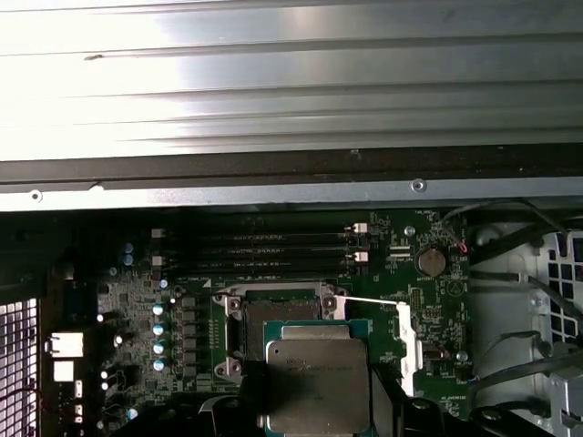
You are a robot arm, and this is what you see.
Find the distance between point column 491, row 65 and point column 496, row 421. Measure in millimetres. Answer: 303mm
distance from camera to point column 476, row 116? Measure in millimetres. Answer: 302mm
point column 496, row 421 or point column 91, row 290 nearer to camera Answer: Point column 496, row 421
